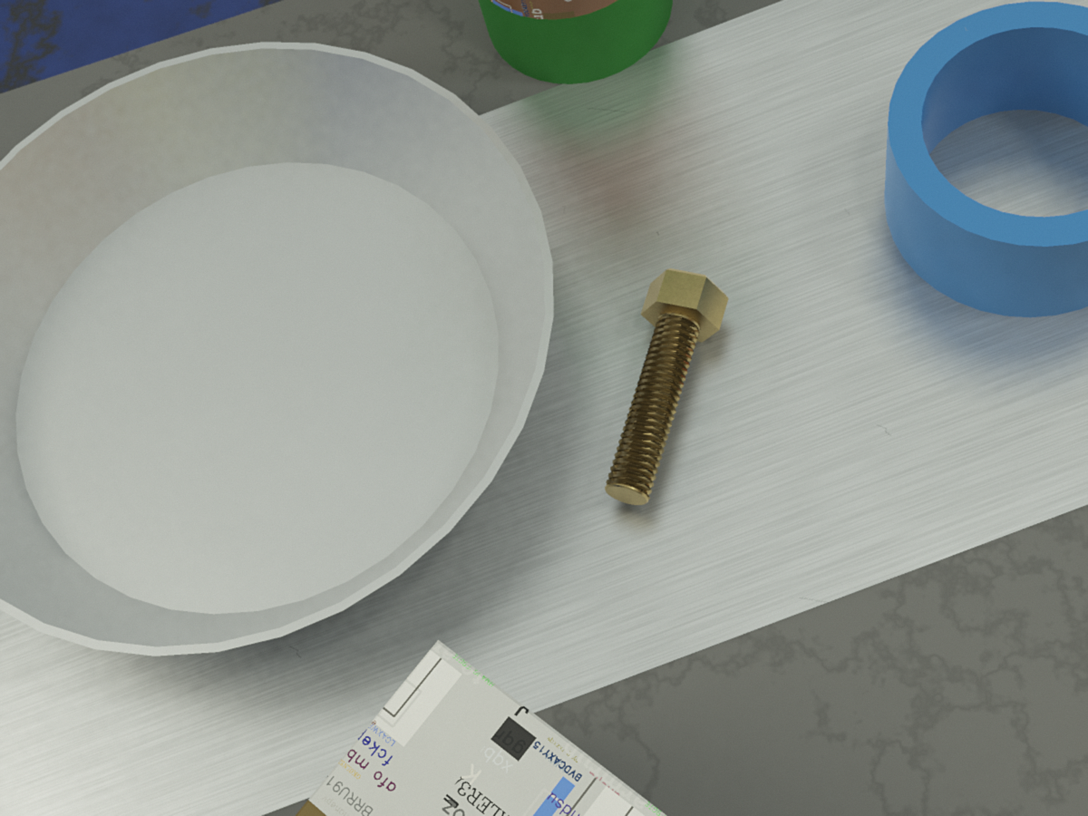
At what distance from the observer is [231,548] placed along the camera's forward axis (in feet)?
1.845

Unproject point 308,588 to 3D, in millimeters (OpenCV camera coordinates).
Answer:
(-81, 62, 551)

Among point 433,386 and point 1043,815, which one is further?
point 433,386

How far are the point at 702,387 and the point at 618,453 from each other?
1.75 inches

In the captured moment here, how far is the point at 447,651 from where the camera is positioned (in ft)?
1.411

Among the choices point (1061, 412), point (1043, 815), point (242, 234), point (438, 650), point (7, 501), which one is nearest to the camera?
point (438, 650)

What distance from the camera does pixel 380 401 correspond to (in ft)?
1.894

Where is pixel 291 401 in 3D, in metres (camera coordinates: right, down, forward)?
(-0.092, -0.002, 0.584)

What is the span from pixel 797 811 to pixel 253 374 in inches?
9.88

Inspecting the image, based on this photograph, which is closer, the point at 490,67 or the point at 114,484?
the point at 114,484

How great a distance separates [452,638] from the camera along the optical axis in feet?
1.766

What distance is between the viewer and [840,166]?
1.942 ft

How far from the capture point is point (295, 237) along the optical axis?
2.016 feet

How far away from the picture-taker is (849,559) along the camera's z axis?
0.527m

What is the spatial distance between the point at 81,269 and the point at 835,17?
311 millimetres

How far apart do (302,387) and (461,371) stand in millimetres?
60

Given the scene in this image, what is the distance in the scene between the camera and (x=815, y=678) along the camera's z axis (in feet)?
1.682

